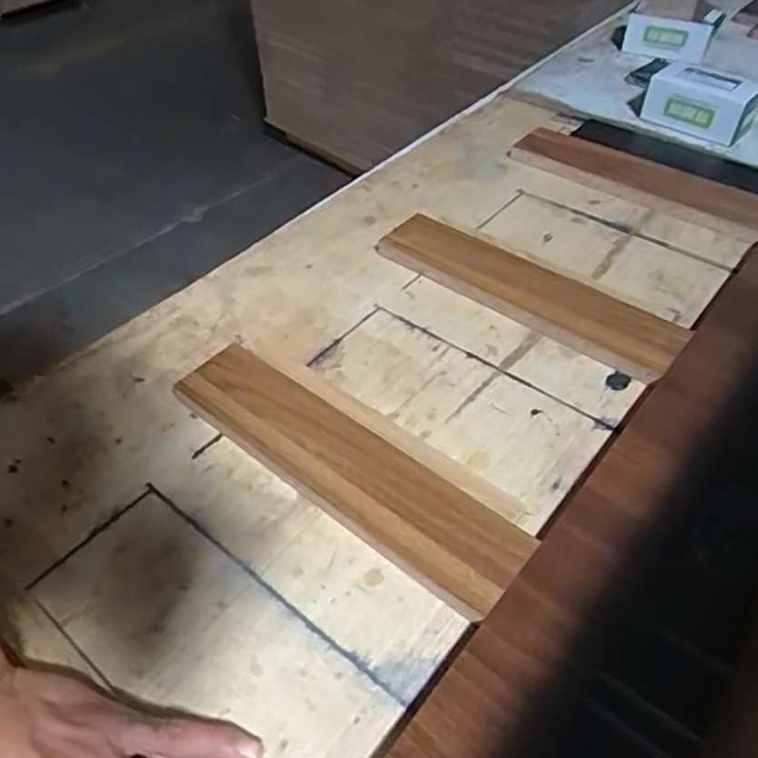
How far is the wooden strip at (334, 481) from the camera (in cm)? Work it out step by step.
Edge pixels: (204, 361), (508, 586)
Actual span ≈ 25.0 cm
Span in the image = sqrt((508 - 204)^2 + (586 - 361)^2) = 378 px
Focal length ≈ 650 px
Distance = focal length * actual span / span in the image = 650 * 25.0 / 378 = 43.0 cm
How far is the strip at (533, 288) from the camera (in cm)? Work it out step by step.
Edge pixels: (388, 234), (674, 360)
Actual span ≈ 26.3 cm
Span in the image = sqrt((674 - 388)^2 + (360 - 234)^2) = 313 px
Distance = focal length * actual span / span in the image = 650 * 26.3 / 313 = 54.6 cm
